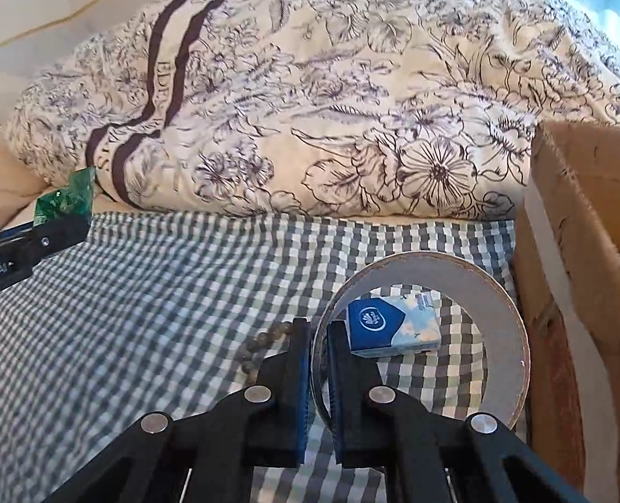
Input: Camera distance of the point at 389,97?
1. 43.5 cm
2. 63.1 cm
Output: 1
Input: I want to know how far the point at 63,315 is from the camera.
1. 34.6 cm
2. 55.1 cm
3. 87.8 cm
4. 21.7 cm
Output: 1
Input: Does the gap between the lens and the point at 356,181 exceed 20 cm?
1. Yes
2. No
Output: 1
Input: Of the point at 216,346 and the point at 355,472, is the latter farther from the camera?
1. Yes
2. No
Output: 2
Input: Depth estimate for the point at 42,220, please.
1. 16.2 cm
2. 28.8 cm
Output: 1
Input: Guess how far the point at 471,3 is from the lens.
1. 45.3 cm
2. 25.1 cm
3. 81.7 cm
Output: 1
